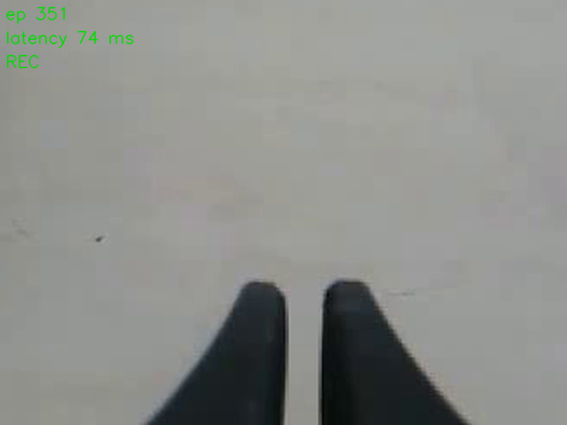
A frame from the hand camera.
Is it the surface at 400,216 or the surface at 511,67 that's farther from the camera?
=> The surface at 511,67.
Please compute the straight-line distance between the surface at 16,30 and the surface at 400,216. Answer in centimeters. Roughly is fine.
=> 28 cm.
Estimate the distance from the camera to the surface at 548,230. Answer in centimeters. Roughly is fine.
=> 39 cm.
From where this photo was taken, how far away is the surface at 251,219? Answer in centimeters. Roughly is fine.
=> 40 cm.
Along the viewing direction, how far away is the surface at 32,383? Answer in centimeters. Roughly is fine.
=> 33 cm.
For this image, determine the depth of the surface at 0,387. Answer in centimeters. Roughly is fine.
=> 33 cm.
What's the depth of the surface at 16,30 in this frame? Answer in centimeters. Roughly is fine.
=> 52 cm.
